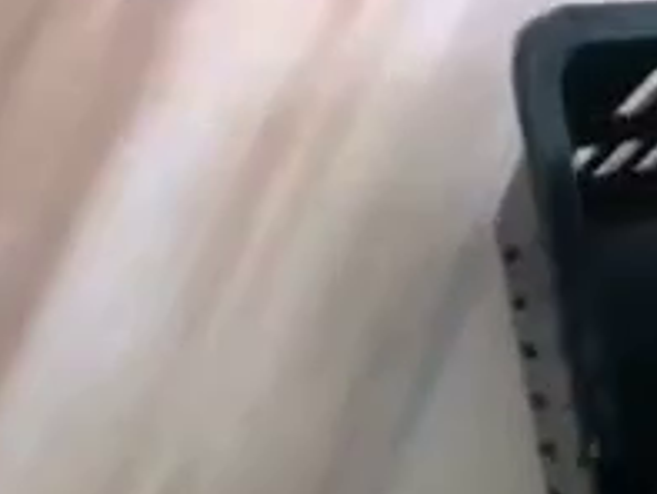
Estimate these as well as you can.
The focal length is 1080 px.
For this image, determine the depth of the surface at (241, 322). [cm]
From the lens, the surface at (241, 322) is about 15.4 centimeters away.
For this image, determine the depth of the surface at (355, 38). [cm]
From the lens, the surface at (355, 38) is about 16.4 centimeters away.
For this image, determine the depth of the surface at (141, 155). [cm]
From the lens, the surface at (141, 155) is about 15.5 centimeters away.
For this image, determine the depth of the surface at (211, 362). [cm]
From the lens, the surface at (211, 362) is about 15.2 centimeters away.
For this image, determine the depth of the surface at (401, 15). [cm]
From the lens, the surface at (401, 15) is about 16.6 centimeters away.
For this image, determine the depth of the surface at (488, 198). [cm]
From the lens, the surface at (488, 198) is about 16.4 centimeters away.
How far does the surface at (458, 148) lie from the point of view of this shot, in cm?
From the viewpoint of this photo, the surface at (458, 148) is 16.4 centimeters away.
